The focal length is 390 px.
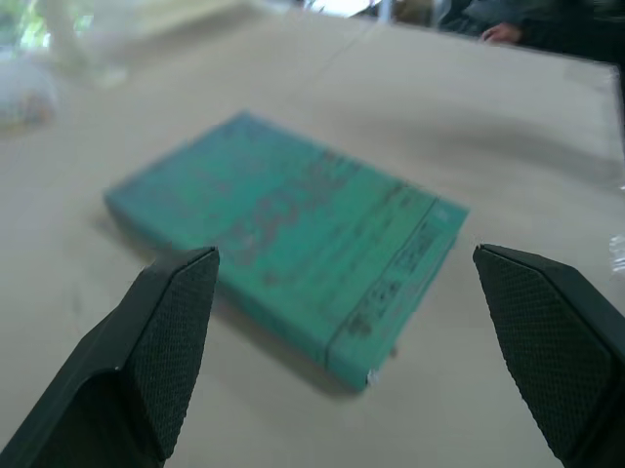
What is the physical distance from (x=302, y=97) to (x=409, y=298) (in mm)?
313

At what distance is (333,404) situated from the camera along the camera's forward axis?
0.726ft

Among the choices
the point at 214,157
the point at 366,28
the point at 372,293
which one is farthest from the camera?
the point at 366,28

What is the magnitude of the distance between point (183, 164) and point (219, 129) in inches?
2.29

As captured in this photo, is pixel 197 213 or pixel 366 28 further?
pixel 366 28

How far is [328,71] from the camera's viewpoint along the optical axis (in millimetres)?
522

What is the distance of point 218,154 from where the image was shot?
338 mm

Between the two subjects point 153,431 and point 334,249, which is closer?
point 153,431

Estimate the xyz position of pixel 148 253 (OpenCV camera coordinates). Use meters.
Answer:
(-0.127, 0.014, 0.296)

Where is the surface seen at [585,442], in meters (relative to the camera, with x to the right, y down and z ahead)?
(0.046, 0.035, 0.063)

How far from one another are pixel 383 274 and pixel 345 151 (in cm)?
17.6

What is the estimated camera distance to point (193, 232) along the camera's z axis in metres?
0.28

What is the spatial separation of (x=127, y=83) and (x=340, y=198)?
1.147ft

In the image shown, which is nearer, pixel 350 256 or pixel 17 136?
pixel 350 256

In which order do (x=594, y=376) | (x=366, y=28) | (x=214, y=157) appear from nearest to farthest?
(x=594, y=376), (x=214, y=157), (x=366, y=28)

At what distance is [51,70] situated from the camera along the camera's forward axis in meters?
0.49

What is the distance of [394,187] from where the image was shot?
318 millimetres

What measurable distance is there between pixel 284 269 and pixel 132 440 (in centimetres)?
19.3

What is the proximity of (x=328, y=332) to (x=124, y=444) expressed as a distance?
0.17m

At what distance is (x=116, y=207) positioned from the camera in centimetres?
29.3

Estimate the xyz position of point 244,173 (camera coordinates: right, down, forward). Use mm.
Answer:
(-57, -53, 323)

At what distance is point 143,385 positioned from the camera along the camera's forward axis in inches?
2.38

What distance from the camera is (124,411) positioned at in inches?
2.39
